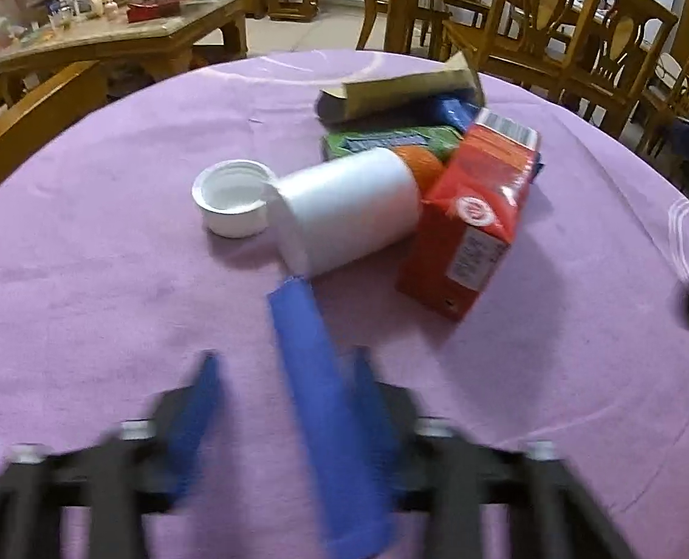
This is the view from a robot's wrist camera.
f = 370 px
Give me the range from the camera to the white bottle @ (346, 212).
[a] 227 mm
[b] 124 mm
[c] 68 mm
b
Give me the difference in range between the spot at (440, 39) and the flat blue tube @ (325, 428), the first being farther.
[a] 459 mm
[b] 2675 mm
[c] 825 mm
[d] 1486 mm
d
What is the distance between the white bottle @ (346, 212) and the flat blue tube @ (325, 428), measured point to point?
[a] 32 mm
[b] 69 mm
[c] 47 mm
b
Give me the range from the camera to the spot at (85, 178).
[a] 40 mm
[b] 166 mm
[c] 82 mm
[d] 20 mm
b
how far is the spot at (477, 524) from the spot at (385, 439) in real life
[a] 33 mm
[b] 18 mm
a
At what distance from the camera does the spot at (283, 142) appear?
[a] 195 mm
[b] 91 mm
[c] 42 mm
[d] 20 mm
a
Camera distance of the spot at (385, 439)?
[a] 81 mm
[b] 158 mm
a
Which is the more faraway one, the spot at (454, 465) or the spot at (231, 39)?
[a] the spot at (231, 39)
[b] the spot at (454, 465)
a
